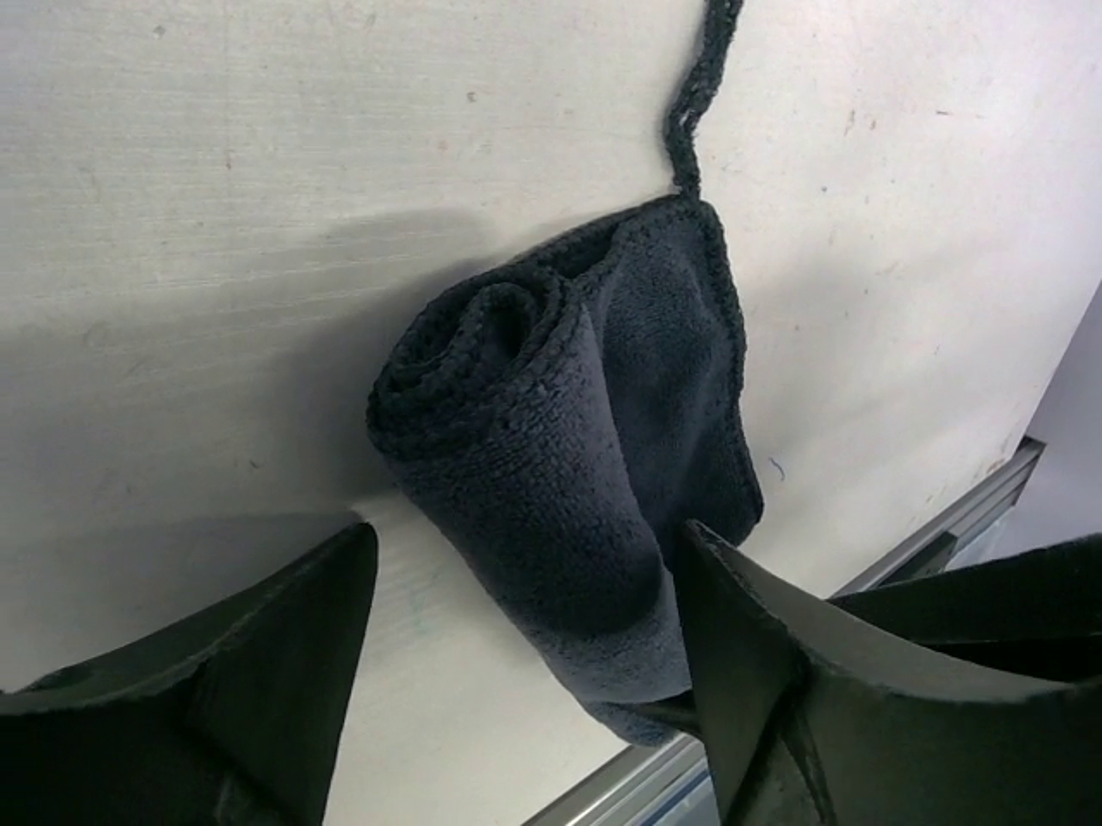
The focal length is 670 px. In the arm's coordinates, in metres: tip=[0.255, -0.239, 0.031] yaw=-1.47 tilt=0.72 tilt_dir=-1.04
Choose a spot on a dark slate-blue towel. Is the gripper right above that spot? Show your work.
Dark slate-blue towel: at (553, 412)
Where the gripper would land: (525, 529)
Error right in the image ~ -0.004 m
Error up in the image ~ 0.040 m
Image right, in the arm's axes = (cos(yaw), sin(yaw)) = (cos(-1.47), sin(-1.47)) = (0.101, -0.995)
Image up, in the arm's axes = (-sin(yaw), cos(yaw)) = (0.995, 0.101)
Move = error right * image right + error up * image up = -0.004 * (0.101, -0.995) + 0.040 * (0.995, 0.101) = (0.039, 0.008) m
New position = tip + move = (0.255, -0.239) + (0.039, 0.008) = (0.294, -0.231) m
Length of the move = sqrt(0.039**2 + 0.008**2) = 0.040 m
Lined up (within 0.02 m)? 0.040 >= 0.02, so no
